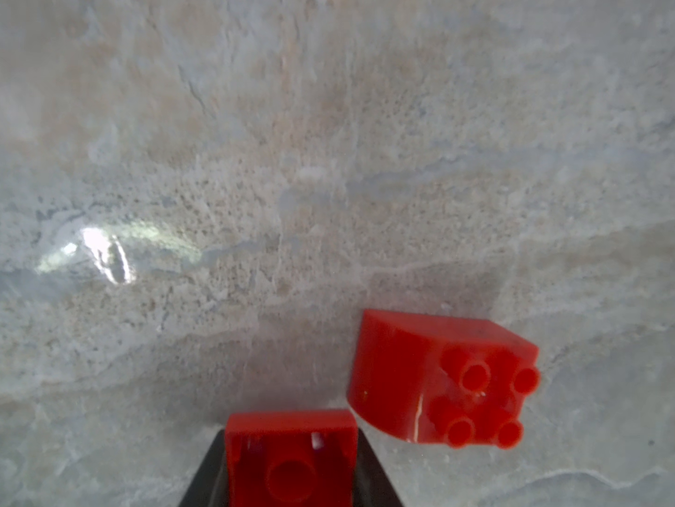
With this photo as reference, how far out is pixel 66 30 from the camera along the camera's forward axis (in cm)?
6.9

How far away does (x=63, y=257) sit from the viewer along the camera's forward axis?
0.08 metres

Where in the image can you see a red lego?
(291, 474)

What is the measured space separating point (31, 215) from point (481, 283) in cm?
13.6

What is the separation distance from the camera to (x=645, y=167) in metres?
0.12

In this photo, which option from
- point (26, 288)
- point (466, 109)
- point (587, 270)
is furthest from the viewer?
point (587, 270)

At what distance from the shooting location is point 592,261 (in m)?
0.13

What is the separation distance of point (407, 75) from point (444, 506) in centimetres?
14.7

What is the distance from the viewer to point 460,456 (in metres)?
0.13

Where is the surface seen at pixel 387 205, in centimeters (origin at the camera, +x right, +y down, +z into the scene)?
(1.4, -1.3, 10.0)

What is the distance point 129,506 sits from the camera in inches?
3.69

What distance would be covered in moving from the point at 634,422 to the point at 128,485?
0.20 meters

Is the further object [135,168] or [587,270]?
[587,270]

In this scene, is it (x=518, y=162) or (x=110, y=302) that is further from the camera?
(x=518, y=162)

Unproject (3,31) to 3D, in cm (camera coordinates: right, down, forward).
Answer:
(-7.9, -4.9, 6.5)

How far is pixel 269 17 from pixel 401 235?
0.07 m

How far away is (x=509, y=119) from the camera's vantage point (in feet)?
0.35

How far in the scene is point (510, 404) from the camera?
101 mm
